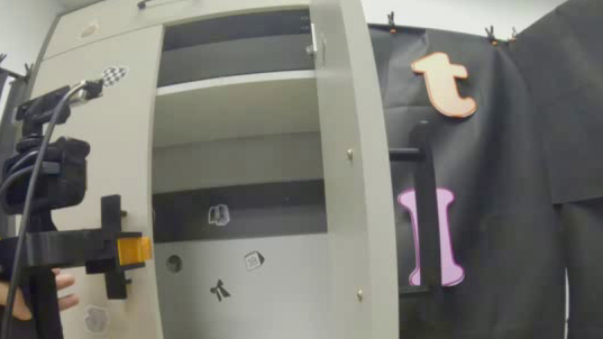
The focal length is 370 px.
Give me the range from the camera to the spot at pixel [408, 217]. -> 95.1cm.
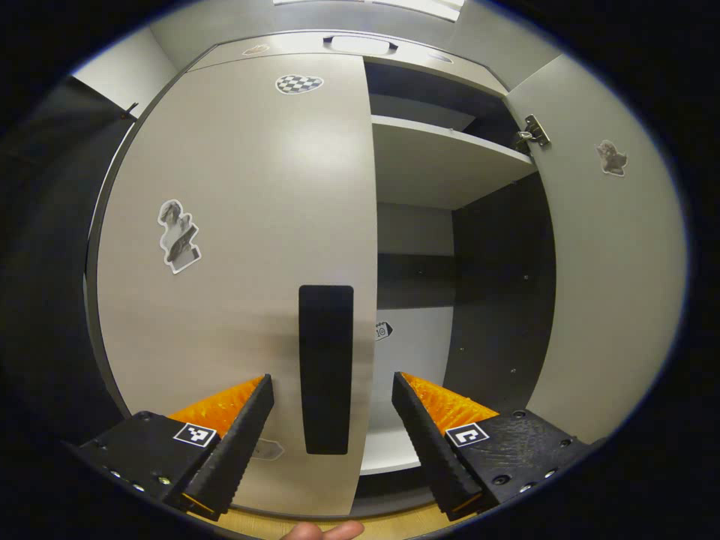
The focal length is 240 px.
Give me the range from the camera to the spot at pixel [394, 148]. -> 24.3cm.
